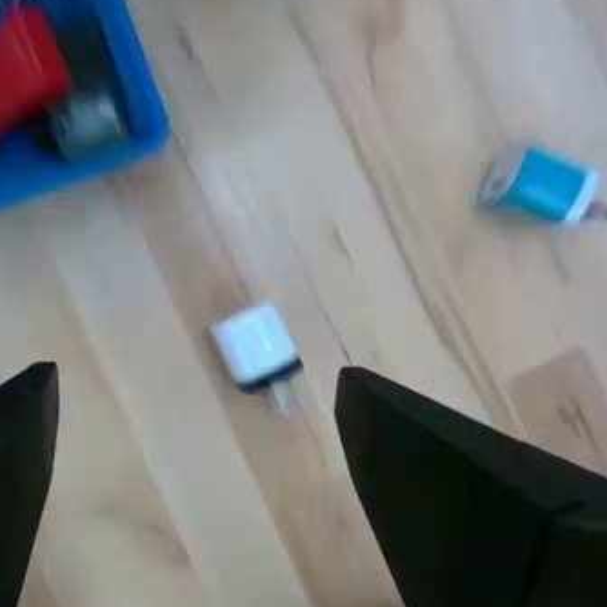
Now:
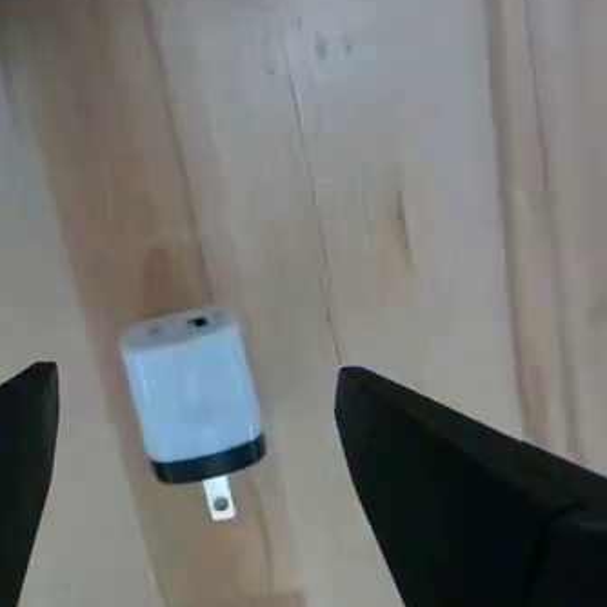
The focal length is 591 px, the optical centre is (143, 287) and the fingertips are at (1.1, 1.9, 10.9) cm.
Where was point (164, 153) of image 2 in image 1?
[211, 233]
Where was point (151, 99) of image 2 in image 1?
[199, 210]
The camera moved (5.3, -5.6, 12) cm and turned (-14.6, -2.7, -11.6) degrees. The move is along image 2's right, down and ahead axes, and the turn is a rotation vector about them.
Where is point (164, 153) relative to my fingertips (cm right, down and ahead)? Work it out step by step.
In image 1: (211, 233)
Lens distortion: small
Without the rotation = (211, 233) rotated by (14.6, 2.7, 11.6) degrees = (270, 93)
Disparity in x = 270 − 164 = 106 px
Pixels from centre = 270 − 143 = 127 px
Depth = (focal length × move right − pixels from centre × move ahead) ÷ disparity = (591 × 5.3 − 127 × 12) ÷ 106 = (3132.3 − 1524) ÷ 106 = 1608.3 ÷ 106 = 15.2 cm
Right of the camera = (x − centre x) × depth ÷ focal length = (164 − 143) × 15.2 ÷ 591 = 0.5 cm
Down from the camera = (y − centre y) × depth ÷ focal length = (153 − 287) × 15.2 ÷ 591 = -3.4 cm
From the fingertips = (right, down, depth) − fingertips = (0.5, -3.4, 15.2) − (1.1, 1.9, 10.9) = (-0.6, -5.3, 4.3) cm
Between the fingers? no
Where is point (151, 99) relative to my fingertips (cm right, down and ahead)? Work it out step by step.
In image 1: (199, 210)
Lens distortion: small
Without the rotation = (199, 210) rotated by (14.6, 2.7, 11.6) degrees = (263, 65)
Disparity in x = 263 − 151 = 112 px
Pixels from centre = 263 − 143 = 120 px
Depth = (focal length × move right − pixels from centre × move ahead) ÷ disparity = (591 × 5.3 − 120 × 12) ÷ 112 = (3132.3 − 1440) ÷ 112 = 1692.3 ÷ 112 = 15.1 cm
Right of the camera = (x − centre x) × depth ÷ focal length = (151 − 143) × 15.1 ÷ 591 = 0.2 cm
Down from the camera = (y − centre y) × depth ÷ focal length = (99 − 287) × 15.1 ÷ 591 = -4.8 cm
From the fingertips = (right, down, depth) − fingertips = (0.2, -4.8, 15.1) − (1.1, 1.9, 10.9) = (-0.9, -6.7, 4.2) cm
Between the fingers? no
